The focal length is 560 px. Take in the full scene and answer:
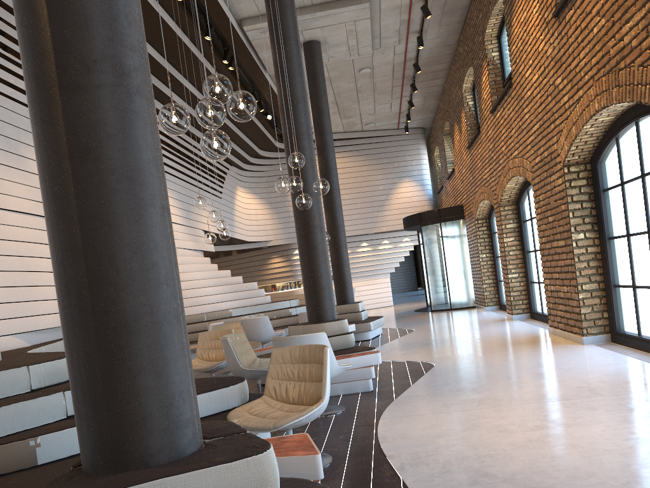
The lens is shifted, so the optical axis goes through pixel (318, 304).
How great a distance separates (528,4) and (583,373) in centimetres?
505

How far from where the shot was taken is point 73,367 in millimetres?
1665

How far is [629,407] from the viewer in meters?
4.02

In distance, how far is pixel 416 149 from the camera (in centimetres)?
1953

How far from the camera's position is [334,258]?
11332 millimetres

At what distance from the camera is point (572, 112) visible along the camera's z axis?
6.28 metres

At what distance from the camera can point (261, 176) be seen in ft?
62.2

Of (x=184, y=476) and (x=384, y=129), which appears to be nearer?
(x=184, y=476)

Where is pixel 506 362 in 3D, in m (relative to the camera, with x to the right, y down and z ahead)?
(2.16, 0.66, 6.43)

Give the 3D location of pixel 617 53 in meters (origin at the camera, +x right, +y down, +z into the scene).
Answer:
(2.71, -2.27, 5.06)

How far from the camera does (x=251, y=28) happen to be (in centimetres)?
1031

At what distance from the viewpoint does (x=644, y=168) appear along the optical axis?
5.59 metres

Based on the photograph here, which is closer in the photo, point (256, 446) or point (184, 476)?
point (184, 476)

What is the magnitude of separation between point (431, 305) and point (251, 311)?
18.7ft

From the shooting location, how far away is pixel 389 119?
18.1 metres

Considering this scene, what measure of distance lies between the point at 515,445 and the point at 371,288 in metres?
17.6

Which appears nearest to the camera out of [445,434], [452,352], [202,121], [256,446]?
[256,446]

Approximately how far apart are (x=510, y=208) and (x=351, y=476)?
8451 mm

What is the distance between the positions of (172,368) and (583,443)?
2743 mm

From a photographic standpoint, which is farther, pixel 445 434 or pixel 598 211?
pixel 598 211

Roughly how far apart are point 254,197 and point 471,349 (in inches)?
494

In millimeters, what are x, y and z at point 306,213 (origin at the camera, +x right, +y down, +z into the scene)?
(-143, -1125, 6895)

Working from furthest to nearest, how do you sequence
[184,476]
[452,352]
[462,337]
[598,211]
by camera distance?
[462,337] > [452,352] > [598,211] > [184,476]
